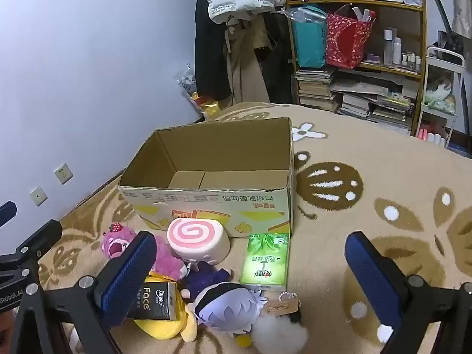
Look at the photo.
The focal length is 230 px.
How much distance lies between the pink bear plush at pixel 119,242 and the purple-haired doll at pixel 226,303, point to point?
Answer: 14.8cm
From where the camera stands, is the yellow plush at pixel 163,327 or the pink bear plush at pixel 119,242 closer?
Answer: The yellow plush
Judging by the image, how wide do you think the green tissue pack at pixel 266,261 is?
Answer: 5.2cm
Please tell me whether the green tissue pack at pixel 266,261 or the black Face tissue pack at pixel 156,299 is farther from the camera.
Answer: The green tissue pack
